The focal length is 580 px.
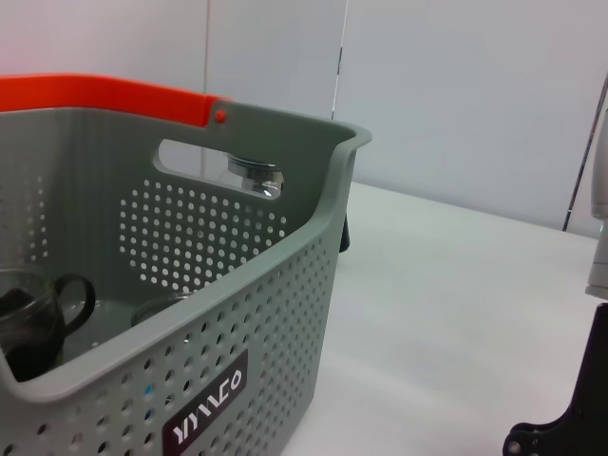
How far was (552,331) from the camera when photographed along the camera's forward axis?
0.540 metres

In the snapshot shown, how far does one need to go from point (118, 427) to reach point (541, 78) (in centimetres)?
77.7

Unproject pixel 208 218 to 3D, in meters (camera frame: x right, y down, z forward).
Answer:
(-0.067, -0.010, 0.436)

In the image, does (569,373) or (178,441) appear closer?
(178,441)

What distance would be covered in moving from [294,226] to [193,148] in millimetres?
256

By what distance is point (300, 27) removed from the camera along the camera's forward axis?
0.838m

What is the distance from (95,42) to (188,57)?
0.122 m

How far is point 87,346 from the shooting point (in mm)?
436

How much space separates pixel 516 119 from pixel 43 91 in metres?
0.646

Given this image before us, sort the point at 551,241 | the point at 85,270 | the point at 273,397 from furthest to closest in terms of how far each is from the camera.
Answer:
the point at 551,241 > the point at 85,270 > the point at 273,397

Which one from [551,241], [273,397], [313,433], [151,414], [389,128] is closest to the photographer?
[151,414]

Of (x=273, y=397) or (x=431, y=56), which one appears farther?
(x=431, y=56)

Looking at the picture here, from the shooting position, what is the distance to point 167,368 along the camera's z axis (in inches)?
8.07

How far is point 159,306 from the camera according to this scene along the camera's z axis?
1.364ft

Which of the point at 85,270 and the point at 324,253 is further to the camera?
the point at 85,270

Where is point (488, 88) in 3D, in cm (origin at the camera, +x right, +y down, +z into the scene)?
(27.3, -20.5, 83.4)

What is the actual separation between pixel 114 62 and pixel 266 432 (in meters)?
0.337

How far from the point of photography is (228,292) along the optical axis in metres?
0.211

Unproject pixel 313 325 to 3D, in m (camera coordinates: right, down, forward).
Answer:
(0.010, 0.056, 0.346)

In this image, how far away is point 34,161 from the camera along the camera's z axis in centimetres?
42.3

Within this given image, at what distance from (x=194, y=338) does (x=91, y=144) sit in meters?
0.280

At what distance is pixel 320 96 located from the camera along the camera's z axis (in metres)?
0.931

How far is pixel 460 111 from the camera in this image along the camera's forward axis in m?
0.859
